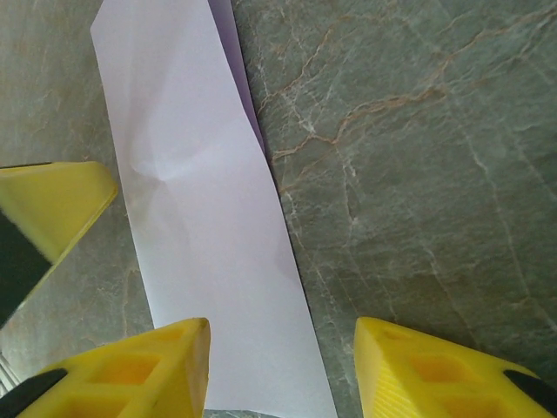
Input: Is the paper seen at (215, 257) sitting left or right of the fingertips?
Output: Left
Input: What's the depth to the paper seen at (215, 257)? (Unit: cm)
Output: 13.9 cm
